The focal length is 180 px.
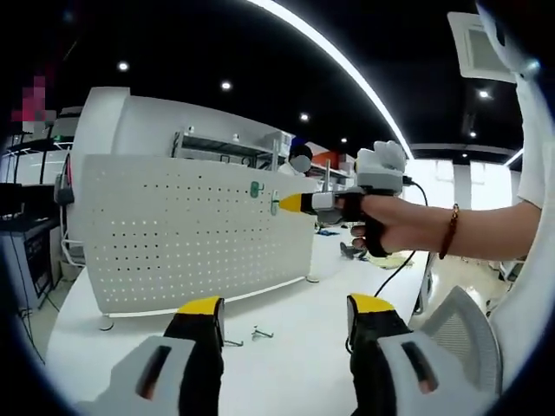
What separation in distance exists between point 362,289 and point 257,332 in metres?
0.405

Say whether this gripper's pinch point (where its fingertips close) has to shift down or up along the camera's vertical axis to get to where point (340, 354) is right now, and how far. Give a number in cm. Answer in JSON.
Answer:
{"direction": "down", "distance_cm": 23.0}

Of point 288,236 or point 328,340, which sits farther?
point 288,236

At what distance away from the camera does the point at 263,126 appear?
345.7 cm

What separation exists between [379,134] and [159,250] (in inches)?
206.08

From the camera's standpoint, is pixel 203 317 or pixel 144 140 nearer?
pixel 203 317

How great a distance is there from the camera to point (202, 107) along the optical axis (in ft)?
8.295

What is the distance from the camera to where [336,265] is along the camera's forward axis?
2.698ft

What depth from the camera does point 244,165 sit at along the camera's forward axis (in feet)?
9.606

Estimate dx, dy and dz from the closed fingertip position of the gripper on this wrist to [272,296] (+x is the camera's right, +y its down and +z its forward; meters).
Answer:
(-0.027, 0.207, 0.393)

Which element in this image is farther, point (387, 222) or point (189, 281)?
point (189, 281)

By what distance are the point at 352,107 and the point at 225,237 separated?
378.5cm

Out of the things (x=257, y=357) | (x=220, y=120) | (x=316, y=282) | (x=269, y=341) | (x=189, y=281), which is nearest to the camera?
(x=257, y=357)

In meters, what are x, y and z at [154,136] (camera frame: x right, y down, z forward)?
(-1.871, -1.114, 2.043)

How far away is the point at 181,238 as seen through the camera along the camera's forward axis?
370 millimetres

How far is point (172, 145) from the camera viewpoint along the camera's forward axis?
2.262m

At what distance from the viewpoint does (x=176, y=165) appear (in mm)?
346

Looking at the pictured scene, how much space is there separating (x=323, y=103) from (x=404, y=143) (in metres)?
2.201

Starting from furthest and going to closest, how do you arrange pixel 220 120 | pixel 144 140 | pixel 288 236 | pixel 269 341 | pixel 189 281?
pixel 220 120 > pixel 144 140 > pixel 288 236 > pixel 189 281 > pixel 269 341

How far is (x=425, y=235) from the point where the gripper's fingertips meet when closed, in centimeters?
17.1

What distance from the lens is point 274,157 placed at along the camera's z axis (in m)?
2.827

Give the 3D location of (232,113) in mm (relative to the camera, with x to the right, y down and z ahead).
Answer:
(-913, -1833, 2947)

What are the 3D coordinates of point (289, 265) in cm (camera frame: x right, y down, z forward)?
(2.4, 18.3, 61.2)

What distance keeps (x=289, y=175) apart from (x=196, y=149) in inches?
96.79

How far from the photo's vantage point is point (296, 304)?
1.567 ft

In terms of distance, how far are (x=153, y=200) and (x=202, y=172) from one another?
13.2cm

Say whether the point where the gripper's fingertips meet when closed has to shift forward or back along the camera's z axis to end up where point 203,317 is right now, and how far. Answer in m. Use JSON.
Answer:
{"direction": "back", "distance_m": 0.045}
